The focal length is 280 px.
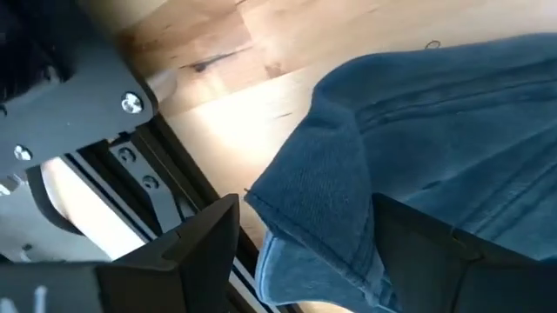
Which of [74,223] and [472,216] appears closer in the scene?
[472,216]

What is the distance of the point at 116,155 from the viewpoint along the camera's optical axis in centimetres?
15.5

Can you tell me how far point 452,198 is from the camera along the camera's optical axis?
13.6cm

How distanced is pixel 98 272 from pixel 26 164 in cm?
20.3

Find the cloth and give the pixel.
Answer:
(322,174)

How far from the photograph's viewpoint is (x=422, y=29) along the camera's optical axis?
108 mm

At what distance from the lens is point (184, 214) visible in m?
0.175

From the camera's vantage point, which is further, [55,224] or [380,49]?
[55,224]

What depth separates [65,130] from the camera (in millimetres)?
152

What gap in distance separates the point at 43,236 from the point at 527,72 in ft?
1.397

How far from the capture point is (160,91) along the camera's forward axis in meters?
0.151

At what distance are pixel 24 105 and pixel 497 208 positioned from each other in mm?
230

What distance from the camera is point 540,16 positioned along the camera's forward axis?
9.7 centimetres

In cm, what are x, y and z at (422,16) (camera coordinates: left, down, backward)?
(-5.3, -5.3, -10.5)

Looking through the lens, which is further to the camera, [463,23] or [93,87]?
[93,87]

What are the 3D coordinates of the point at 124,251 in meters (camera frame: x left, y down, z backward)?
(0.159, 0.094, -0.284)

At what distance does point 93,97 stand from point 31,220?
23.8 centimetres

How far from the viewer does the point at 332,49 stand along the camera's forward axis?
0.120 m
